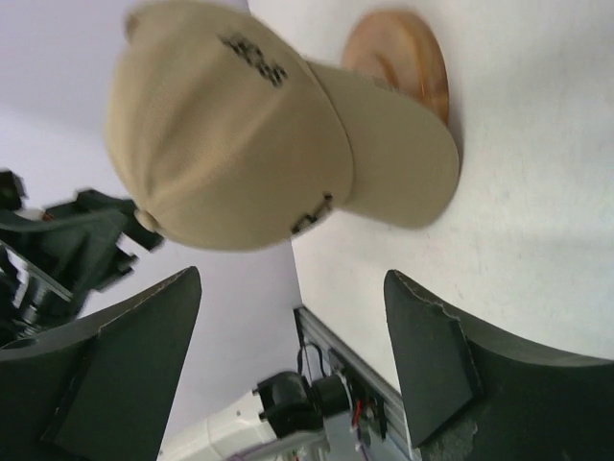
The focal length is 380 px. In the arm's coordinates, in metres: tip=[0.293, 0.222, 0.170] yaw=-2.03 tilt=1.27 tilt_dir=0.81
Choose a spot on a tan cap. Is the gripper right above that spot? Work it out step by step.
Tan cap: at (240, 139)
Where the gripper would land: (587, 218)
Error right in the image ≈ -0.108 m
Error up in the image ≈ 0.019 m
Image right, in the arm's axes = (cos(yaw), sin(yaw)) = (cos(-2.03), sin(-2.03)) = (-0.443, -0.896)
Image up, in the arm's axes = (-sin(yaw), cos(yaw)) = (0.896, -0.443)
Move = error right × image right + error up × image up = -0.108 × (-0.443, -0.896) + 0.019 × (0.896, -0.443) = (0.065, 0.088) m
Target = tip + move = (0.293, 0.222) + (0.065, 0.088) = (0.358, 0.310) m
Distance to move = √(0.065² + 0.088²) = 0.109 m
Lined up (within 0.02 m)? 0.109 ≥ 0.02, so no
